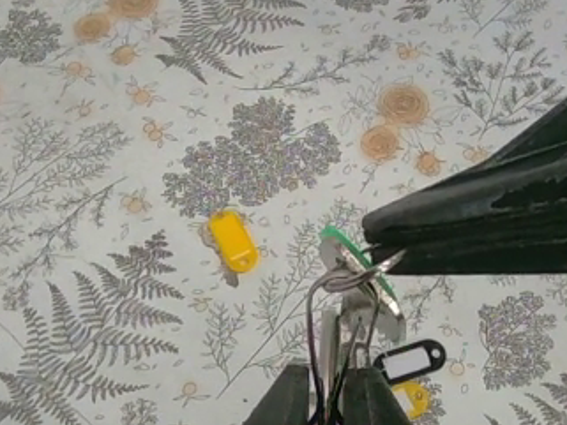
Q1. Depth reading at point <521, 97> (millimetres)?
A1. 533 mm

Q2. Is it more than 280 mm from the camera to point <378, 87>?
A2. yes

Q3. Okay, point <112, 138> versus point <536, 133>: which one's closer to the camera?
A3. point <536, 133>

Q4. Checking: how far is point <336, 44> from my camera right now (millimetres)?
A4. 563 mm

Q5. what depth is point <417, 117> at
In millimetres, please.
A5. 526 mm

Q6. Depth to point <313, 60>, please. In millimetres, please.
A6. 555 mm

